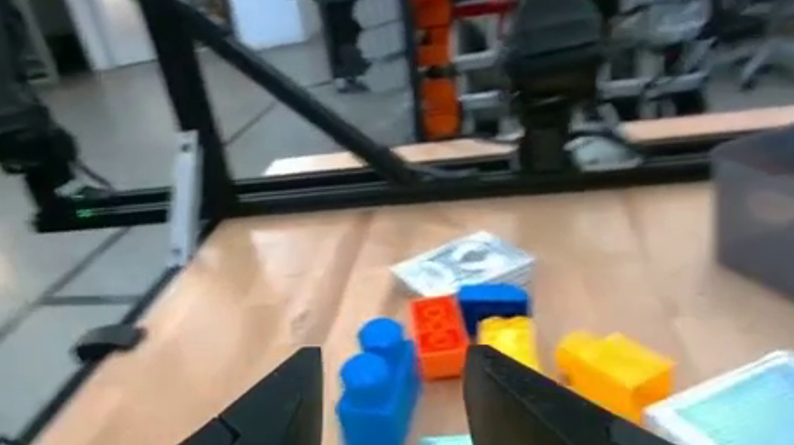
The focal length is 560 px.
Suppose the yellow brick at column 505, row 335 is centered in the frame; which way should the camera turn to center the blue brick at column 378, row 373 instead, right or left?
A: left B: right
A: left
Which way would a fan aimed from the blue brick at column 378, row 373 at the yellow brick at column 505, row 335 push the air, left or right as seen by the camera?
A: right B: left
A: right
